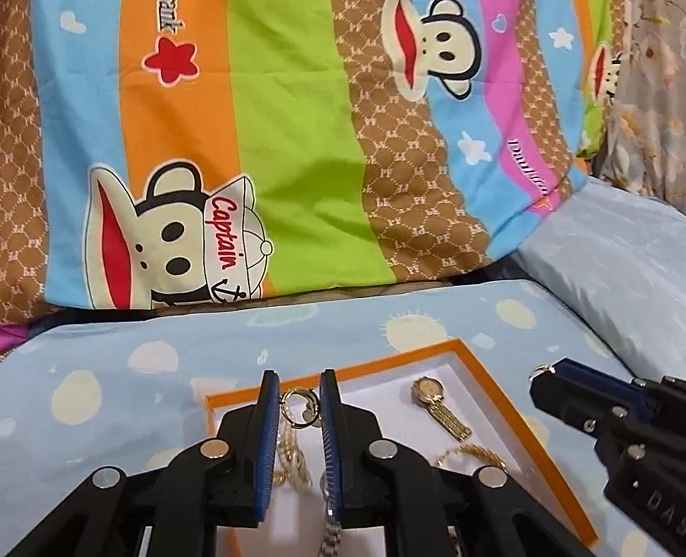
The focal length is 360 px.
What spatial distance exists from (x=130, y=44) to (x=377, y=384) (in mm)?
432

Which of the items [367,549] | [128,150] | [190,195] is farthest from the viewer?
[190,195]

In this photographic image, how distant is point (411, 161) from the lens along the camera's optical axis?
445 millimetres

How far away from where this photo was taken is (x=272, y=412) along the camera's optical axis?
0.307 ft

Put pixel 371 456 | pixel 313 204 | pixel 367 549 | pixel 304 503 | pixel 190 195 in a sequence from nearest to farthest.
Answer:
pixel 371 456 → pixel 367 549 → pixel 304 503 → pixel 190 195 → pixel 313 204

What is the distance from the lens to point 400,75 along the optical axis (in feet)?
1.490

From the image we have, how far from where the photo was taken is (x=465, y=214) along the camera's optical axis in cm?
45.0

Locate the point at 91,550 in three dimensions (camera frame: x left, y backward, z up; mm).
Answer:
(42, -37, -49)

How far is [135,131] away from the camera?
30.8 centimetres

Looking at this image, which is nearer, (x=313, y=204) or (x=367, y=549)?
(x=367, y=549)

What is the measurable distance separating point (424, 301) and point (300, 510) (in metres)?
0.253

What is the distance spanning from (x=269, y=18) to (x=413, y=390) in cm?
45.1

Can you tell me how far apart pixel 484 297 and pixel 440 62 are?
1.197 ft

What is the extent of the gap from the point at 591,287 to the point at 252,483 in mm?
456

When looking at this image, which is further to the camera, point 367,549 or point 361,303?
point 361,303

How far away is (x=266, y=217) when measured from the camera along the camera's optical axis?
0.398m

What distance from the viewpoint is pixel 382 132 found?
0.437m

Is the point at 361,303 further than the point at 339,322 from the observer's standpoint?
Yes

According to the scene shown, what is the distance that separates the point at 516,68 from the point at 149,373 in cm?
75.7

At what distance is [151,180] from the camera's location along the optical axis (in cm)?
32.3

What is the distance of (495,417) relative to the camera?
246mm

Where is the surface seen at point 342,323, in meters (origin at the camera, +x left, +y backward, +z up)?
(0.000, -0.337, -0.043)

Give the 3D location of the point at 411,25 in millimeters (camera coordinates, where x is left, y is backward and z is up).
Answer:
(-118, -444, 386)
